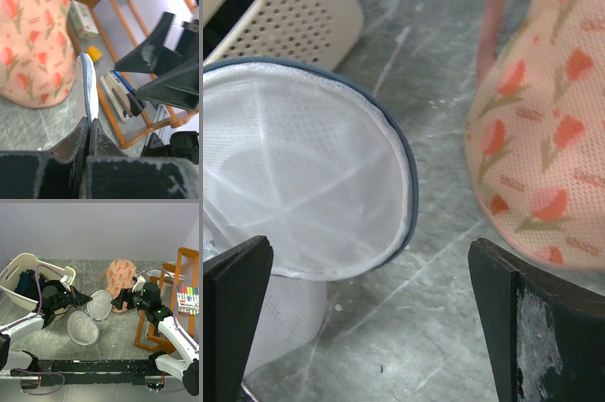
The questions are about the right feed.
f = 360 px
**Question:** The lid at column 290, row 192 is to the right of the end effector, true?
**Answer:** nope

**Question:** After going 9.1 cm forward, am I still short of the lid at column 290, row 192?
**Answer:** nope

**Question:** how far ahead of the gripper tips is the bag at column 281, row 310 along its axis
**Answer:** 4.5 cm

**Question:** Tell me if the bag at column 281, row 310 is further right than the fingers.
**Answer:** nope

